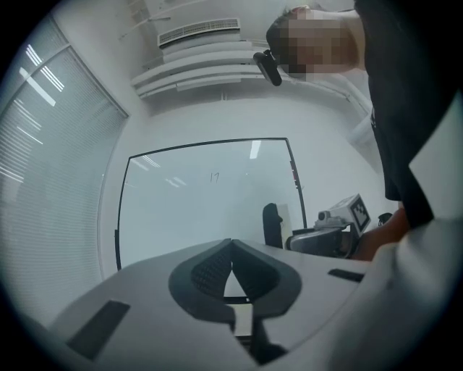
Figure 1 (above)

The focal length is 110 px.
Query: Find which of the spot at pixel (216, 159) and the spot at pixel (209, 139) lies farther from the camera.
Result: the spot at pixel (209, 139)
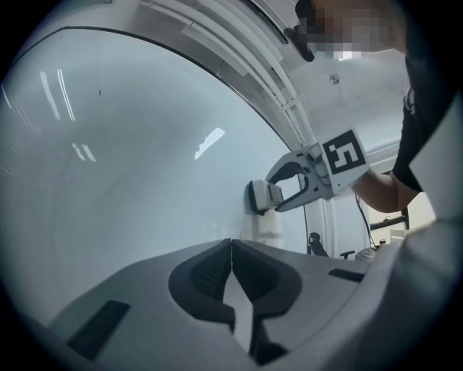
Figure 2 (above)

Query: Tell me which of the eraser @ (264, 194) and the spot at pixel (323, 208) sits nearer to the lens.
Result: the eraser @ (264, 194)
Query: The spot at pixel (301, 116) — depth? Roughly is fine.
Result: around 139 centimetres
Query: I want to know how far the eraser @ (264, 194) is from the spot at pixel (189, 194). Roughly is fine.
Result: around 12 centimetres
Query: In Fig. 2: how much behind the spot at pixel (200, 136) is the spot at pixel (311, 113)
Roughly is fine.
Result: around 166 centimetres
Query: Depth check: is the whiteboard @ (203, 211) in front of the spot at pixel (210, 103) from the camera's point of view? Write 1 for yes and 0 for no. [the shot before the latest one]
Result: 1
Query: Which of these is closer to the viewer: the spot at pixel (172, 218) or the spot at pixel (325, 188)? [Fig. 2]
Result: the spot at pixel (172, 218)
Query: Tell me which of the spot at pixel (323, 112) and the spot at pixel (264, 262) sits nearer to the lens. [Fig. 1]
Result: the spot at pixel (264, 262)
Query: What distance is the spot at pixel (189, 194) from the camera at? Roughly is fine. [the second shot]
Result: around 14 centimetres
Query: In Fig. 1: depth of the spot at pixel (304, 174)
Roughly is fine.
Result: around 90 centimetres
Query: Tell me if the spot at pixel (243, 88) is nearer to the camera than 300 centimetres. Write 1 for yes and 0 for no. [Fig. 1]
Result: 1
